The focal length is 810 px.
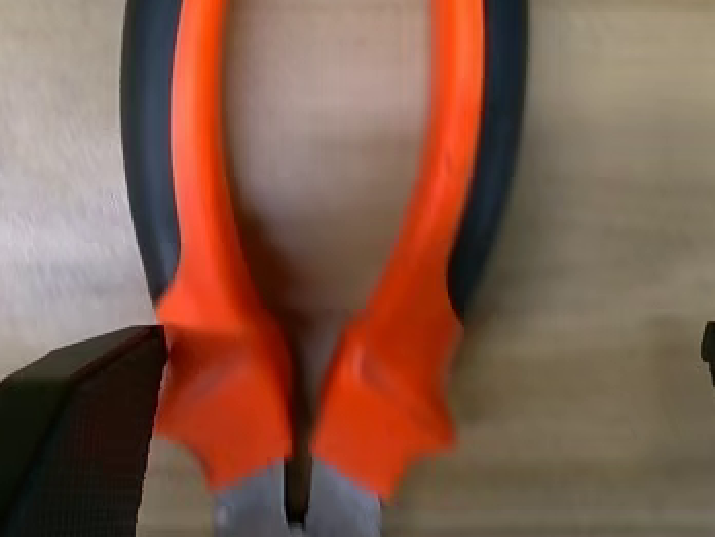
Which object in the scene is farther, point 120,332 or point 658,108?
point 658,108

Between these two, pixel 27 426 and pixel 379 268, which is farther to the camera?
pixel 379 268

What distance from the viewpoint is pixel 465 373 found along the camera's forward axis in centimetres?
12.1

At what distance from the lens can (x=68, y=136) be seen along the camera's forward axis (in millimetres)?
116

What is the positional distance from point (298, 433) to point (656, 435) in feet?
0.180

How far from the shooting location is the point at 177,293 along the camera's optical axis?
0.341ft

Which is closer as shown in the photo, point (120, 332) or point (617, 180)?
point (120, 332)

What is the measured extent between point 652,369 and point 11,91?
10.2 cm

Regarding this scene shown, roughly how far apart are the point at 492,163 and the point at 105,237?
0.182 ft

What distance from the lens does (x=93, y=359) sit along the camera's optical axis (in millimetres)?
82

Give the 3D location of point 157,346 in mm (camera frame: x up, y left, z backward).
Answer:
(-9, 22, -89)

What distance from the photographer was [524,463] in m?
0.123

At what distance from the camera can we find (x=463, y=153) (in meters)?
0.105

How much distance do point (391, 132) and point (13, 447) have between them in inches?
2.69

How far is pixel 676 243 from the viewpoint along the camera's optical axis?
0.396 feet

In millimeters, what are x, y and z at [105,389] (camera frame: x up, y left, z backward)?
(-12, 25, -80)

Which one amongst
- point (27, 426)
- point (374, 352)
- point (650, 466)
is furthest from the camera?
point (650, 466)

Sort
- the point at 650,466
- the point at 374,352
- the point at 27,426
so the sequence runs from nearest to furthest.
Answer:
1. the point at 27,426
2. the point at 374,352
3. the point at 650,466

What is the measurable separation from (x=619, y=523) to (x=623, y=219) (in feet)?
0.153

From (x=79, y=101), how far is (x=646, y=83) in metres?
0.082

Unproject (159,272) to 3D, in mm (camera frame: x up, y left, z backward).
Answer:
(-1, 26, -105)

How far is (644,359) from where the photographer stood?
122 millimetres

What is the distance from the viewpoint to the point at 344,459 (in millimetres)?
106
